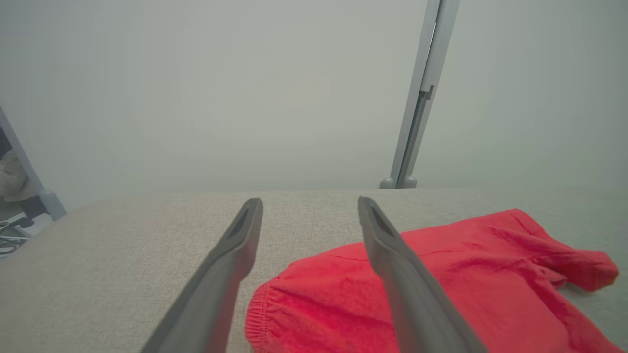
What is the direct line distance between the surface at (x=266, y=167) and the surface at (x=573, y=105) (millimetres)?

877 millimetres

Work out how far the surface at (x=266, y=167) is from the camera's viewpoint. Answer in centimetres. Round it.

65 centimetres

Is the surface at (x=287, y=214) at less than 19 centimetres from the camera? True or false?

False

